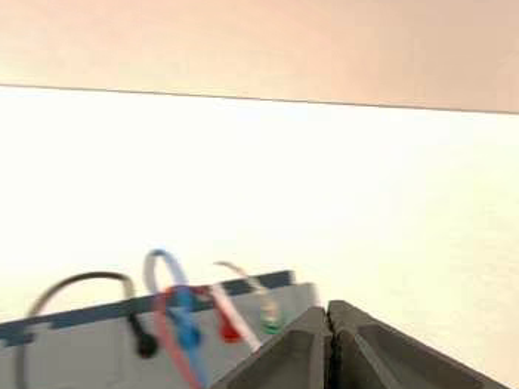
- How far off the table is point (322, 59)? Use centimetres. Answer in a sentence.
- Its height is 4.7 centimetres.
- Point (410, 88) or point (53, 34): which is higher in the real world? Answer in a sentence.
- It's point (53, 34).
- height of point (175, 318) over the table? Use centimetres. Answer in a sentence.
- It's 8.9 centimetres up.
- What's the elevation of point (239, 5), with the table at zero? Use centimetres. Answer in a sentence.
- It's 9.5 centimetres up.
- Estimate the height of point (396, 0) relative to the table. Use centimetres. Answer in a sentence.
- Its height is 10.3 centimetres.
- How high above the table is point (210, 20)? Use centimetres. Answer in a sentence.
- It's 8.1 centimetres up.
